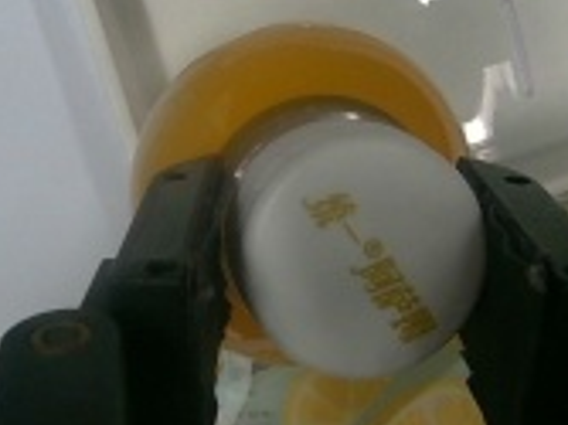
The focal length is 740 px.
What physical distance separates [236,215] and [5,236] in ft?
0.56

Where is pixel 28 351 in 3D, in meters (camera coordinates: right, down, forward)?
(-0.024, 0.013, 0.069)

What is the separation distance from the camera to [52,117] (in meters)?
0.24

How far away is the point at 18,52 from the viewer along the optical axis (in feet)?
0.76

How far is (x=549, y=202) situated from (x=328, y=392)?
113mm

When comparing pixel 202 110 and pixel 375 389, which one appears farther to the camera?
pixel 375 389

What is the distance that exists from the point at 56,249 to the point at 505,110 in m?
0.16

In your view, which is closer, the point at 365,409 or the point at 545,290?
the point at 545,290

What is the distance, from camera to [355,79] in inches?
5.29

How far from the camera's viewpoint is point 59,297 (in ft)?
0.81

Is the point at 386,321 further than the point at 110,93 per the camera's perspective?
No

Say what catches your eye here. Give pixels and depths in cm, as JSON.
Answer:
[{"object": "orange plastic bottle", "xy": [362, 246], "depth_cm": 9.2}]

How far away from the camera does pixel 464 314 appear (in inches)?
3.75

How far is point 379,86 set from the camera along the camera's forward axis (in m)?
0.14

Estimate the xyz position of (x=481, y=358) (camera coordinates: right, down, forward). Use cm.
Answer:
(2.5, 1.9, 9.6)

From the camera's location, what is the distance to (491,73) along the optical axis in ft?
0.84

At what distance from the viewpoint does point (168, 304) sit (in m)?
0.08

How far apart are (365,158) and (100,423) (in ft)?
0.15
